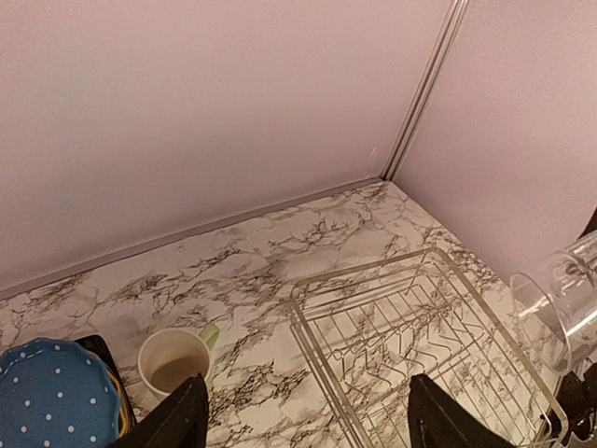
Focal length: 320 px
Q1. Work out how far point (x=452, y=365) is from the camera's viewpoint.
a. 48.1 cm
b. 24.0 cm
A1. a

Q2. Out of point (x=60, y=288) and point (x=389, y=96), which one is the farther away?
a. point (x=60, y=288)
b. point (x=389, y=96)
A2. b

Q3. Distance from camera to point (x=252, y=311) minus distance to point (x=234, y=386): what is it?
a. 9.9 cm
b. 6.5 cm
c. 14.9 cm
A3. a

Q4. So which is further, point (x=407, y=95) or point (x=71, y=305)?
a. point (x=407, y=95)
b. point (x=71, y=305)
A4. a

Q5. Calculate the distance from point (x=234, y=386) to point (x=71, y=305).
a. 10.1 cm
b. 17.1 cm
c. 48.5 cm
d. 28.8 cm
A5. d

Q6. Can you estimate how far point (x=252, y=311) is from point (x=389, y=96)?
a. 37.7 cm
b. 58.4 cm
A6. b

